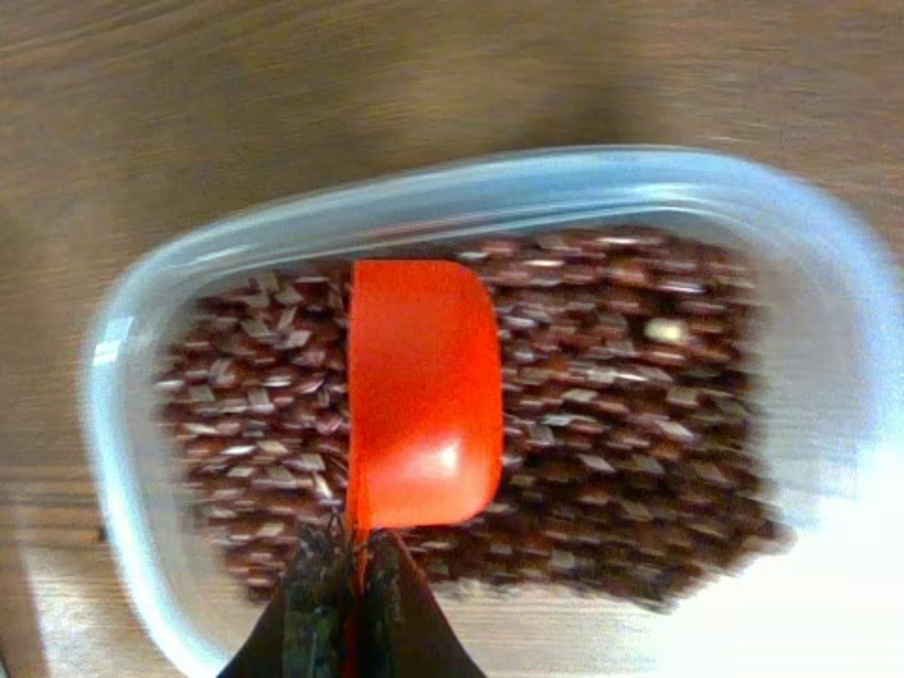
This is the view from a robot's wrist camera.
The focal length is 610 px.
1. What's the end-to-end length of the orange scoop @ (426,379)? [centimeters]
Based on the photo, the length of the orange scoop @ (426,379) is estimated at 4.8 centimeters.
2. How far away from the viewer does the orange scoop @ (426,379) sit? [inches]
The orange scoop @ (426,379) is at a depth of 4.2 inches.
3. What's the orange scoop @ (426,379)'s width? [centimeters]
The orange scoop @ (426,379) measures 2.7 centimeters across.
